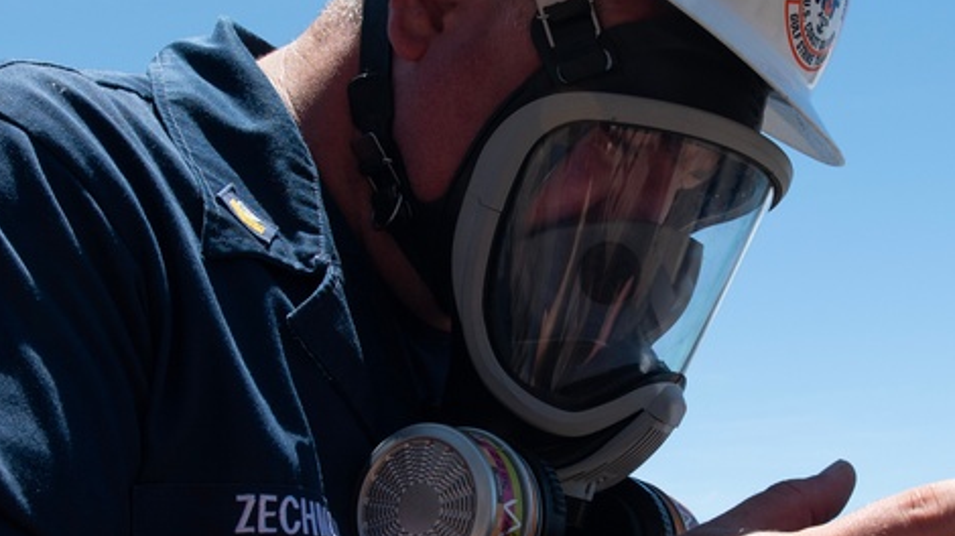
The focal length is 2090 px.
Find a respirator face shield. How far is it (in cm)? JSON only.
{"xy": [602, 252], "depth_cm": 102.1}
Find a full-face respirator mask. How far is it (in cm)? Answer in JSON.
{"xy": [561, 287], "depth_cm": 99.9}
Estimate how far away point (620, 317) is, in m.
1.041
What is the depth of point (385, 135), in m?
0.987
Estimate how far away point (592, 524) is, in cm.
100.3
